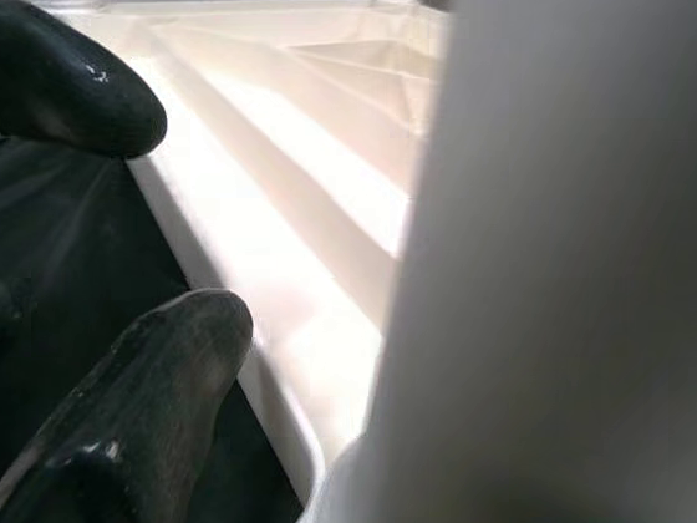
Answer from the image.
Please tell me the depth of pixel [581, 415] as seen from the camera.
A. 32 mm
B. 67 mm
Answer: B. 67 mm
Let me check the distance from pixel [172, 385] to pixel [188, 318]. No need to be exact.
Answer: 20 mm.
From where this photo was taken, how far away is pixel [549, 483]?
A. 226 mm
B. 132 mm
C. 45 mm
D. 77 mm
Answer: D. 77 mm
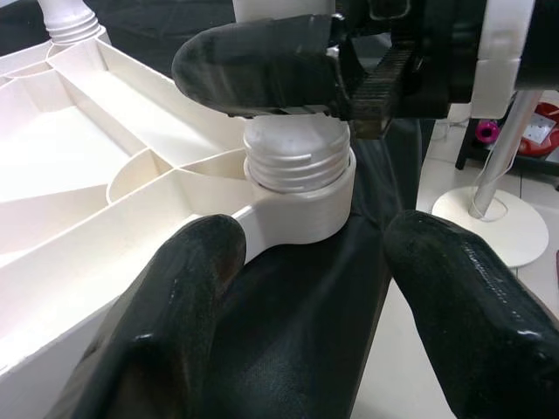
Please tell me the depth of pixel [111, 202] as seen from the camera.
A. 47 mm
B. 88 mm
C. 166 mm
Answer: C. 166 mm
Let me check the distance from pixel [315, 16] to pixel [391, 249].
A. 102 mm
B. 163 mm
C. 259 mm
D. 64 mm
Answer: D. 64 mm
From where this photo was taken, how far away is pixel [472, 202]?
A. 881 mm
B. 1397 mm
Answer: A. 881 mm
